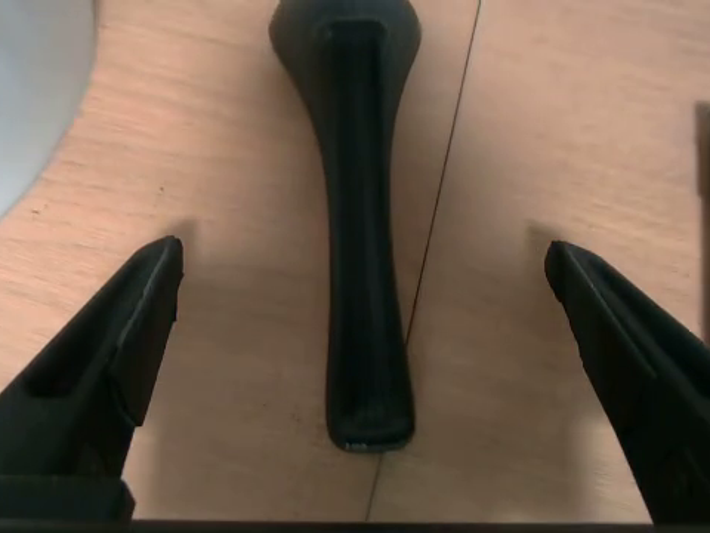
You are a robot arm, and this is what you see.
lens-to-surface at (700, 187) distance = 15 centimeters
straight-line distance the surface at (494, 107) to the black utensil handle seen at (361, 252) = 7 centimeters
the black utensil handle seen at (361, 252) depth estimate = 12 centimeters
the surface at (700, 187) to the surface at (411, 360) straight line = 10 centimeters
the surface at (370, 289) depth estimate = 12 centimeters
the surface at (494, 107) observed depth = 15 centimeters
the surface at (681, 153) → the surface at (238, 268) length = 14 centimeters
